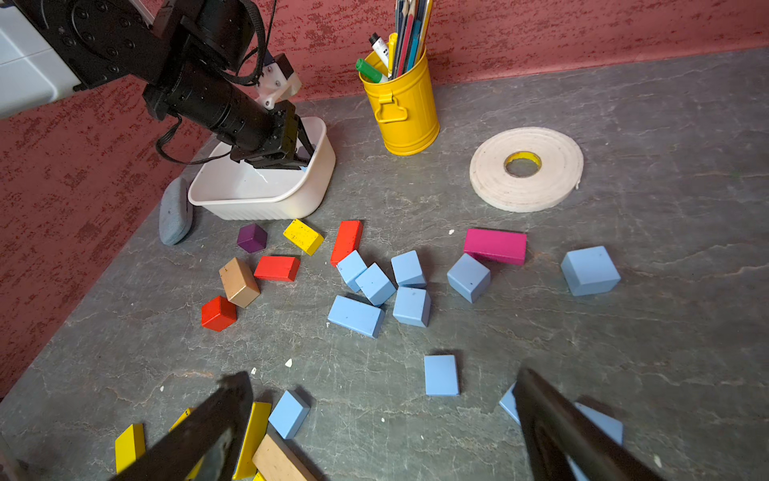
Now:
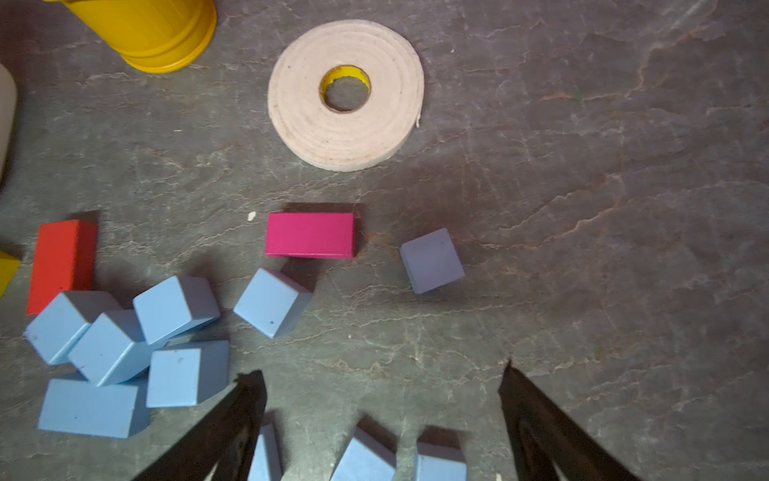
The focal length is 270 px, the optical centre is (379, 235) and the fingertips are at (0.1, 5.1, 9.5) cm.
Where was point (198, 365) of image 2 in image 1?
[423, 299]
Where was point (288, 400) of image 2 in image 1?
[468, 346]
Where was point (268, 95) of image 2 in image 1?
[469, 166]
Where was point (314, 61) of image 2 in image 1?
[501, 149]
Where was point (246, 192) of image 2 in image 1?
[449, 218]
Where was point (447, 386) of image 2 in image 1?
[602, 369]
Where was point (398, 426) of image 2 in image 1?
[555, 387]
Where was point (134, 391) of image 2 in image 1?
[378, 311]
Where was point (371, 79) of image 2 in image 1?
[542, 159]
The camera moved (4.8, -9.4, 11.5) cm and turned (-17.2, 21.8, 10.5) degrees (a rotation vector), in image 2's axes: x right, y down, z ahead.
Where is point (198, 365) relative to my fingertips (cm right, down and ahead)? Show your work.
Match in image 1: (423, 299)
Lens distortion: small
Without the rotation = (423, 299) rotated by (17.2, -21.8, -10.5) degrees = (322, 217)
Disparity in y = 217 - 365 = -148 px
Pixels from centre = 217 - 235 = -18 px
Depth = (focal length · move down - pixels from centre · move ahead) / disparity = (270 · (-9.4) - (-18) · 11.5) / (-148) = (-2538 - (-207)) / (-148) = -2331 / (-148) = 15.8 cm
Right of the camera ≈ -10.7 cm
Down from the camera ≈ 7.1 cm
Offset = (right, down, depth) - fingertips = (-10.7, 7.1, 15.8) - (0.1, 5.1, 9.5) = (-10.8, 2.0, 6.3) cm
Would the fingertips close on that exact spot? no
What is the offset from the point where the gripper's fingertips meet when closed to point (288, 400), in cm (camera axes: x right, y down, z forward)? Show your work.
Match in image 1: (468, 346)
Lens distortion: small
Without the rotation = (468, 346) rotated by (17.2, -21.8, -10.5) degrees = (369, 249)
Disparity in y = 249 - 400 = -151 px
Pixels from centre = 249 - 235 = 14 px
Depth = (focal length · move down - pixels from centre · move ahead) / disparity = (270 · (-9.4) - 14 · 11.5) / (-151) = (-2538 - 161) / (-151) = -2699 / (-151) = 17.9 cm
Right of the camera ≈ -6.0 cm
Down from the camera ≈ 10.2 cm
Offset = (right, down, depth) - fingertips = (-6.0, 10.2, 17.9) - (0.1, 5.1, 9.5) = (-6.1, 5.1, 8.4) cm
Would the fingertips close on that exact spot? no
